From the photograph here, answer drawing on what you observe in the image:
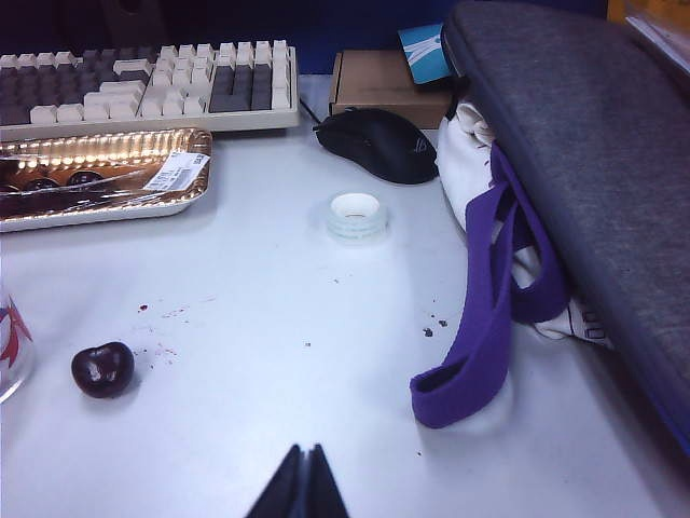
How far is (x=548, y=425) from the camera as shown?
23.8 cm

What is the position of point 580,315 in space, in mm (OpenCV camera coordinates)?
(122, 31, 263)

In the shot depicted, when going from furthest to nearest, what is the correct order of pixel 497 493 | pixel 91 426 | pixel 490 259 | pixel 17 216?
pixel 17 216 → pixel 490 259 → pixel 91 426 → pixel 497 493

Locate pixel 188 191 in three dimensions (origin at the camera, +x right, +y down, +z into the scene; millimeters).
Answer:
(-121, -49, 364)

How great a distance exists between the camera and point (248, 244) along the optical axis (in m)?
0.352

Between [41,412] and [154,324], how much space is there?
7.1 cm

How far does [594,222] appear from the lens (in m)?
0.245

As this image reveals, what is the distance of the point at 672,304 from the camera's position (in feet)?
0.686

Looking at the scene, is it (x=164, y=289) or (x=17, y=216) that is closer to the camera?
(x=164, y=289)

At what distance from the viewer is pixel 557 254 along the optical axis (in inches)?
10.00

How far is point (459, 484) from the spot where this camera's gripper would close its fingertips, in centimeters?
14.7

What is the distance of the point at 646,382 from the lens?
7.80 inches

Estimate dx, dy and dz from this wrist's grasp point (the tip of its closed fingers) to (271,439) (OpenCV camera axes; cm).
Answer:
(-2.9, 4.9, 13.7)

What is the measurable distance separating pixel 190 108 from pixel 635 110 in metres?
0.361

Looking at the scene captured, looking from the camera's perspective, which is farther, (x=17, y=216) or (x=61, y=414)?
(x=17, y=216)

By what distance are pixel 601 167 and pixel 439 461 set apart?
0.180 metres

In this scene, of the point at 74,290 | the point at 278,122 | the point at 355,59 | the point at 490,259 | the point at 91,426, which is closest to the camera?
the point at 91,426

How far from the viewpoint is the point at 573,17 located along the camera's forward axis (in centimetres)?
40.0

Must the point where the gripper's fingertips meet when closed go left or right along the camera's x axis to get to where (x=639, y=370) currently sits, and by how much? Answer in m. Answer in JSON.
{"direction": "right", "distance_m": 0.127}

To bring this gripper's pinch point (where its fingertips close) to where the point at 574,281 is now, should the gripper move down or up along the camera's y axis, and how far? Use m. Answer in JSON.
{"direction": "up", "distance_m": 0.025}

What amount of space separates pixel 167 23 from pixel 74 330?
43.5 centimetres

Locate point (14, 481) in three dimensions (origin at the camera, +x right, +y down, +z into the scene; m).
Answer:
(-0.149, 0.099, 0.216)

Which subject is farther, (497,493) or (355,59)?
(355,59)

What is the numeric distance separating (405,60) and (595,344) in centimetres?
41.5

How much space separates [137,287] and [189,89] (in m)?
0.249

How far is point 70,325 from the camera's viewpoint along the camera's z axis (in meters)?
0.290

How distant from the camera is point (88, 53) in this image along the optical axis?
52.7cm
